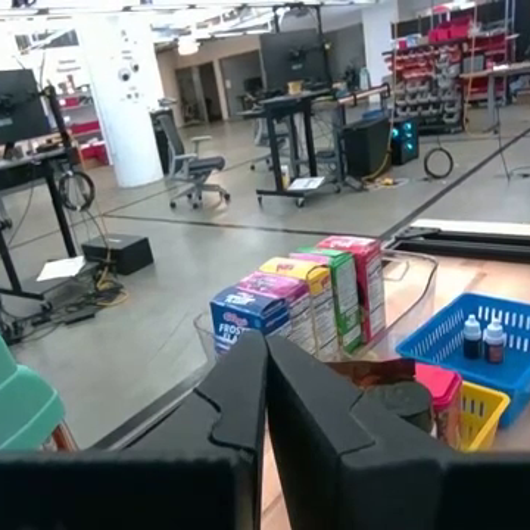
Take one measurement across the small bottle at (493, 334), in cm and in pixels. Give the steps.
True size: about 4.5 cm
Opposite edges: (493, 318), (493, 362)
Size in pixels = 362 - 318 = 44 px
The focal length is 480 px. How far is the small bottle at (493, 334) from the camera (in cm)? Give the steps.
Distance from the camera = focal length * true size / size in pixels = 480 * 4.5 / 44 = 49.1 cm
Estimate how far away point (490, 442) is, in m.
0.355
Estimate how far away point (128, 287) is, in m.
2.768
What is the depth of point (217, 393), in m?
0.075
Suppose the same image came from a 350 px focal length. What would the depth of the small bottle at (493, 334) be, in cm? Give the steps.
Distance from the camera = focal length * true size / size in pixels = 350 * 4.5 / 44 = 35.8 cm
